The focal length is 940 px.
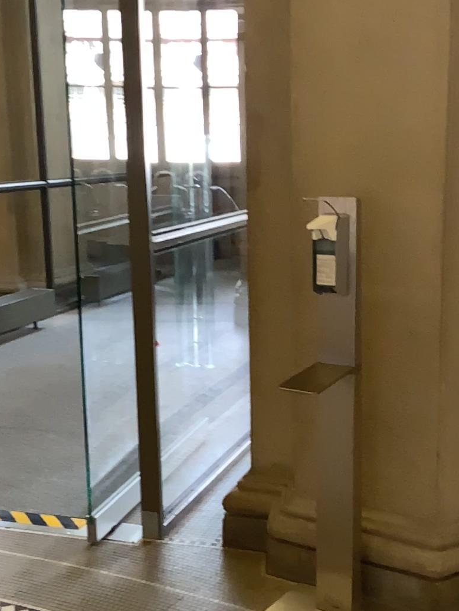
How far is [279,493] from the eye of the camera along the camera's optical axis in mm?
3419

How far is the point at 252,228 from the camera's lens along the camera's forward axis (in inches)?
139

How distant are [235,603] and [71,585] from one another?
0.59 m

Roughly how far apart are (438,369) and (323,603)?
0.84 metres

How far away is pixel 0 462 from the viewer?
445cm

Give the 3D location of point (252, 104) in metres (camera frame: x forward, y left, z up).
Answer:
(3.41, -0.08, 0.73)

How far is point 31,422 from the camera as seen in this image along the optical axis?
4.99 metres

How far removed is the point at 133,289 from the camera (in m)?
3.42

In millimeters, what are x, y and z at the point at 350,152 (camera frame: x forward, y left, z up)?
(2970, -381, 482)

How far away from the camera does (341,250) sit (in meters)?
2.77

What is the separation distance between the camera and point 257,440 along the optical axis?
141 inches

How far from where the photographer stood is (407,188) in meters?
2.87

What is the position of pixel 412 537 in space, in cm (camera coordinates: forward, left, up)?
(302, -59, -76)

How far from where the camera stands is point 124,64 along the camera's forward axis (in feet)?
11.1

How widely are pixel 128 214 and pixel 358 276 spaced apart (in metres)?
0.98
